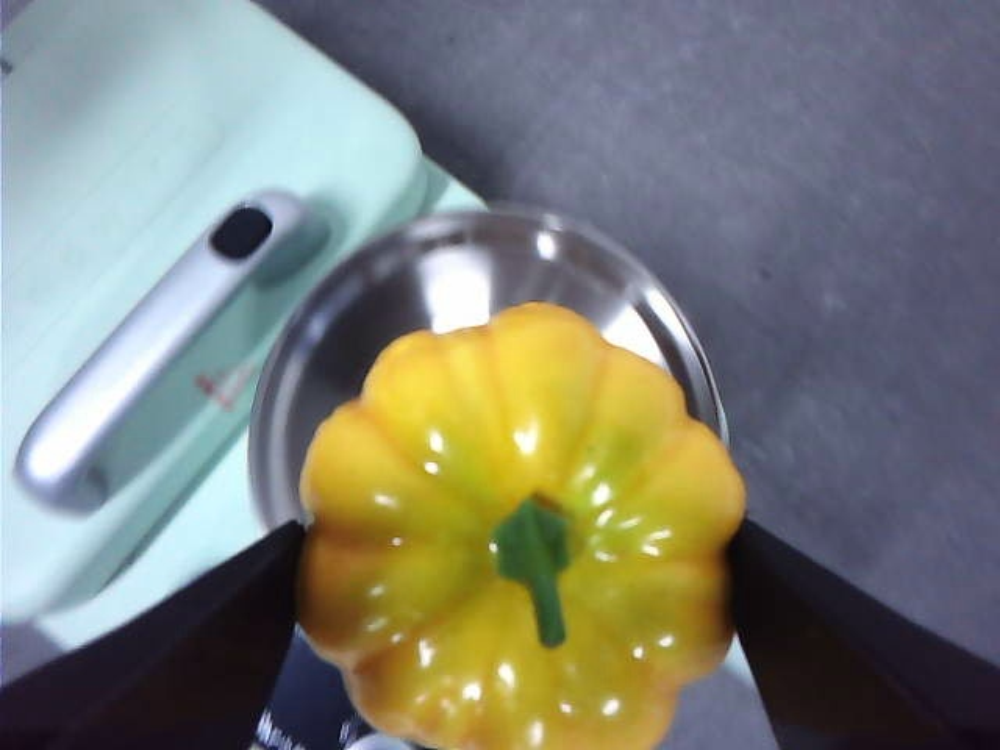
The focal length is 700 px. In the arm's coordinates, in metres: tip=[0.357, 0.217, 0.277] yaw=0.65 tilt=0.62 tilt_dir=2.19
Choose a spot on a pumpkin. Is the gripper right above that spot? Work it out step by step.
Pumpkin: pixel (522, 522)
Spot straight below the gripper: (518, 541)
Error right in the picture ≈ -0.001 m
Error up in the picture ≈ 0.002 m
Picture right, in the arm's axes = (cos(yaw), sin(yaw)) = (cos(0.65), sin(0.65)) = (0.796, 0.605)
Picture up, in the arm's axes = (-sin(yaw), cos(yaw)) = (-0.605, 0.796)
Move = error right × picture right + error up × picture up = -0.001 × (0.796, 0.605) + 0.002 × (-0.605, 0.796) = (-0.002, 0.001) m
New position = tip + move = (0.357, 0.217) + (-0.002, 0.001) = (0.355, 0.218) m
Length of the move = √((-0.002)² + 0.001²) = 0.002 m
Lined up (within 0.02 m)? 0.002 < 0.02, so yes
